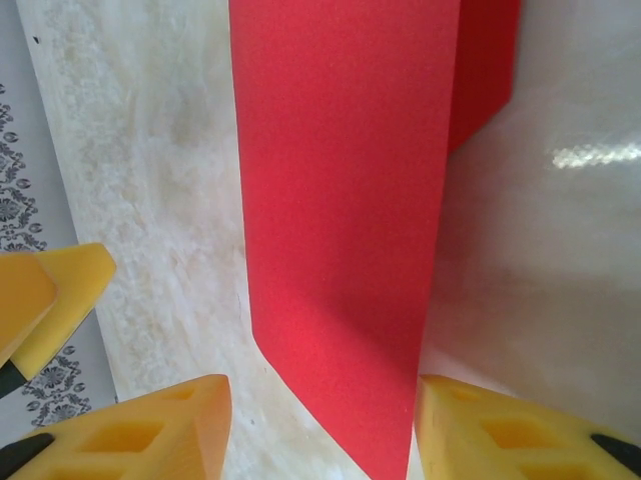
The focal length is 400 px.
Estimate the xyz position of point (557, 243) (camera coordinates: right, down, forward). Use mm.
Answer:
(47, 0, 77)

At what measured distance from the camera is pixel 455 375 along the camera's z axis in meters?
0.103

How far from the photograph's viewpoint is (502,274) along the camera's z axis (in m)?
0.087

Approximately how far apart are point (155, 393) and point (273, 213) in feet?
0.233

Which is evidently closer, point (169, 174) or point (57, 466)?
point (57, 466)

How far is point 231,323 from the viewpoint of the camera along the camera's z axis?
200 mm

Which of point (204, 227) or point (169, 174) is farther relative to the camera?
point (169, 174)

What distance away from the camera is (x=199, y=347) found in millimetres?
244

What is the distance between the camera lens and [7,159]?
0.462 metres

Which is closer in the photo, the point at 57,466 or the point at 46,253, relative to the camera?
the point at 57,466

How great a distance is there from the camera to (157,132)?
21.8 centimetres

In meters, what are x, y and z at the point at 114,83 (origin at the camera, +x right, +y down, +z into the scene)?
(-0.135, -0.106, 0.256)

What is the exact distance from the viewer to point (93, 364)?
54.0cm

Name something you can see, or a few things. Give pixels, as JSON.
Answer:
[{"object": "paper", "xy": [341, 221]}]

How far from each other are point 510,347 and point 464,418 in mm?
29

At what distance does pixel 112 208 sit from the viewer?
329mm

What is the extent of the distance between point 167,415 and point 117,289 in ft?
1.167

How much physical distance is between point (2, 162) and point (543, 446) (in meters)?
0.587
